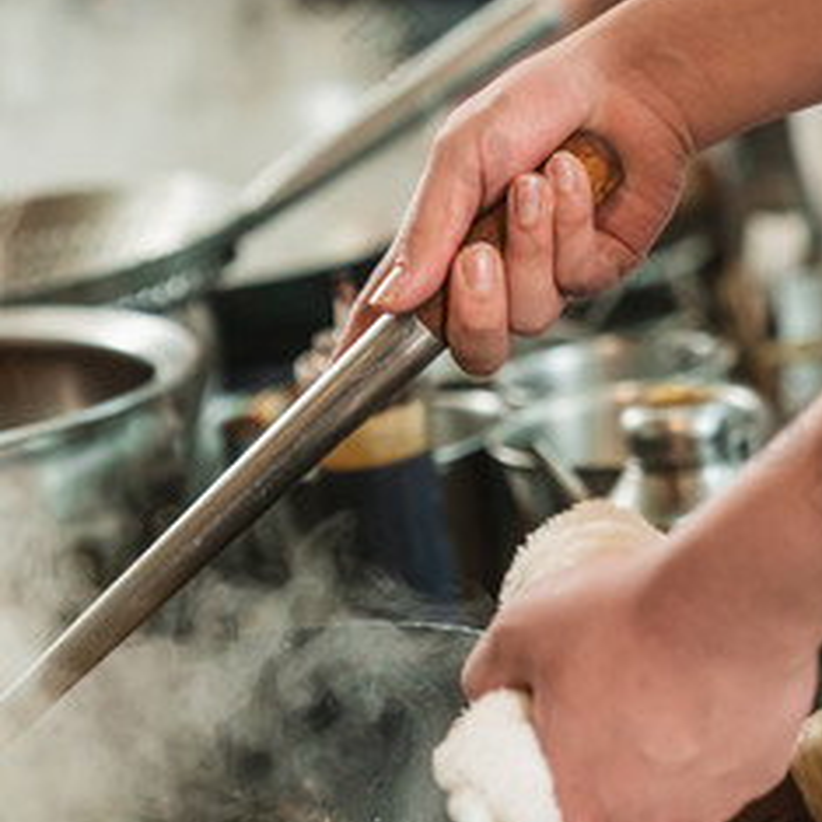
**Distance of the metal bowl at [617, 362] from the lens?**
Around 181.5 centimeters.

